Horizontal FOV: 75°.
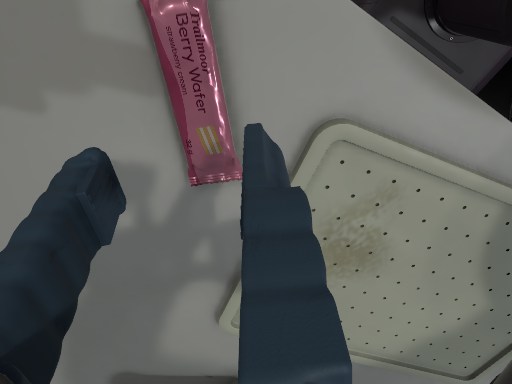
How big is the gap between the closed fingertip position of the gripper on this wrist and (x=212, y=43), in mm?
105

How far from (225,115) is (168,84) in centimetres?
4.9

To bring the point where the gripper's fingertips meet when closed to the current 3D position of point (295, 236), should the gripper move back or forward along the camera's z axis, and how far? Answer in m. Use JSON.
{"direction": "back", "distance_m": 0.096}

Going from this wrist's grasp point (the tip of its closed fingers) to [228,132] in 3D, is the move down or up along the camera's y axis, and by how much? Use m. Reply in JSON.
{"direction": "up", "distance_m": 0.028}

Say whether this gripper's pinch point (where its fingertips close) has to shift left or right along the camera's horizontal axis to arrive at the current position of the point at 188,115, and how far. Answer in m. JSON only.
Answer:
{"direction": "left", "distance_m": 0.049}

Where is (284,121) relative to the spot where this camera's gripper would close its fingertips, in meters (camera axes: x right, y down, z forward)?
(0.030, -0.040, 0.101)

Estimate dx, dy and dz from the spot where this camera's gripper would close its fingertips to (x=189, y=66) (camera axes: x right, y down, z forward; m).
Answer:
(-0.045, -0.071, 0.057)

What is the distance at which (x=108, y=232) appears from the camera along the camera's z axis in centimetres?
16.3

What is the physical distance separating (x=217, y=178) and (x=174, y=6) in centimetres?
14.2

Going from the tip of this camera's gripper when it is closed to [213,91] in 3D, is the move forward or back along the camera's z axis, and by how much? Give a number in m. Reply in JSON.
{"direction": "forward", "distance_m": 0.067}

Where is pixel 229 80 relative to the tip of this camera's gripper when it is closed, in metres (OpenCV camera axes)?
(-0.017, -0.069, 0.081)

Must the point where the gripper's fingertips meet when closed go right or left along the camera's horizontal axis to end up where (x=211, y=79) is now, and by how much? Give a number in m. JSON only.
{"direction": "left", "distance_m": 0.029}

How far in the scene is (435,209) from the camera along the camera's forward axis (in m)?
0.342

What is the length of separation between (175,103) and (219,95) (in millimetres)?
35

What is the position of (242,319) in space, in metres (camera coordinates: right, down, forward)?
(-0.003, 0.028, 0.074)

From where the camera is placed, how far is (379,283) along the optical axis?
1.305 feet

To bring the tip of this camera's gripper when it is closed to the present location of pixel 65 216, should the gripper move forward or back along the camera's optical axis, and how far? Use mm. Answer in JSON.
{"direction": "back", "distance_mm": 56}

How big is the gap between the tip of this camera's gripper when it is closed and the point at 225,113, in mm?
93

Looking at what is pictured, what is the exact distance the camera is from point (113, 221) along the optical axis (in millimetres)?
172

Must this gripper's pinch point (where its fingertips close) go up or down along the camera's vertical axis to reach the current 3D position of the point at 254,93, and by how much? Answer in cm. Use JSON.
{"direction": "up", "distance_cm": 6.0}
